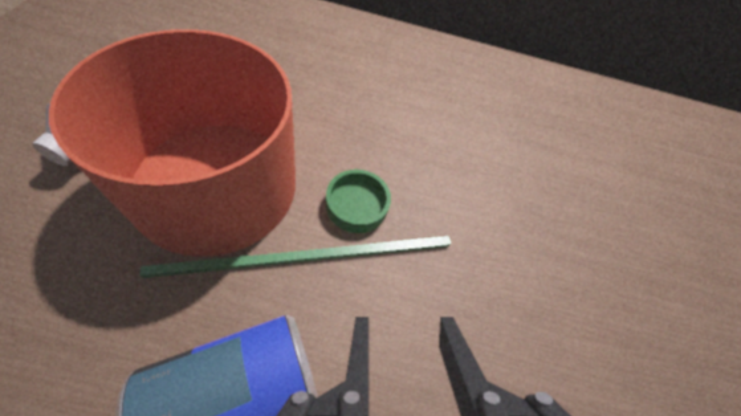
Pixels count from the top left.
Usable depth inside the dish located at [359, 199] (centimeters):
1.5 cm
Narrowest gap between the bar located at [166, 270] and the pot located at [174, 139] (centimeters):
0.7 cm
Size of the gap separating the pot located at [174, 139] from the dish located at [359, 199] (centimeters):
3.4 cm
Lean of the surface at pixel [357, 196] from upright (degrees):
90°
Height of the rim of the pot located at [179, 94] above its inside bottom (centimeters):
11.4 cm
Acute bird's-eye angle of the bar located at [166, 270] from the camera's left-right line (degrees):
10°
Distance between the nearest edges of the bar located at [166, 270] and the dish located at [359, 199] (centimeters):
1.6 cm
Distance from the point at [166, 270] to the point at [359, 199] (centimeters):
19.4 cm
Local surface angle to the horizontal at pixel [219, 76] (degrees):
89°
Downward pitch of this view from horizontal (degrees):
58°
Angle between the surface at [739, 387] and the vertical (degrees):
90°
